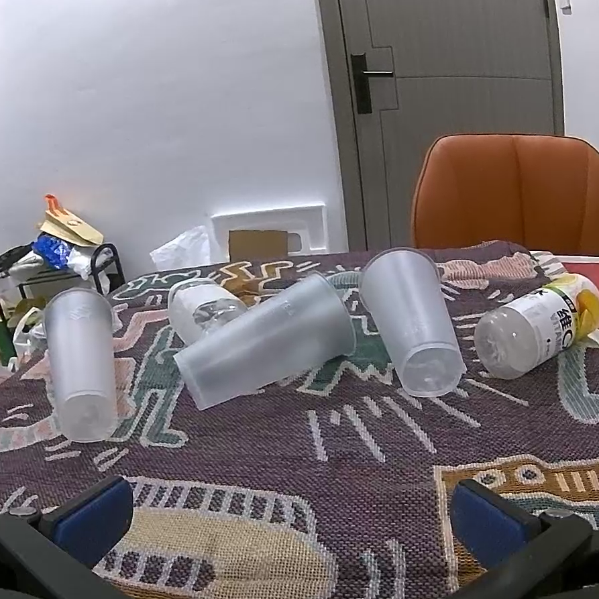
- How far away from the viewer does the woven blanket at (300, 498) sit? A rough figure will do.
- I'd estimate 13 in.
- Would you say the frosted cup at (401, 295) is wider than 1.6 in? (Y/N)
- Y
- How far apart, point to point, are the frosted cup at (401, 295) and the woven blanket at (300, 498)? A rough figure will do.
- Roughly 8 in.
